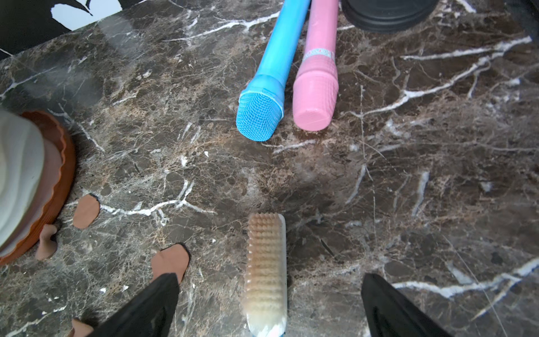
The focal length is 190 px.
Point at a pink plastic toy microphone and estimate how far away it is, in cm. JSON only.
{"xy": [318, 65], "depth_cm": 18.1}
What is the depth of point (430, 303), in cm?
15.2
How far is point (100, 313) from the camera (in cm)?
20.5
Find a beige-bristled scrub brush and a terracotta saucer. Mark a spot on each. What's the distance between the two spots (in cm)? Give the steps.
Beige-bristled scrub brush: pixel (265, 262), depth ≈ 18.3 cm
Terracotta saucer: pixel (62, 175), depth ≈ 25.0 cm
Offset in the image plane ≈ 28.1 cm
Depth offset = 25.0 - 18.3 = 6.7 cm
Total distance = √(offset in the image plane² + depth offset²) = √(28.1² + 6.7²) = 28.9 cm
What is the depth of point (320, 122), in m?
0.184
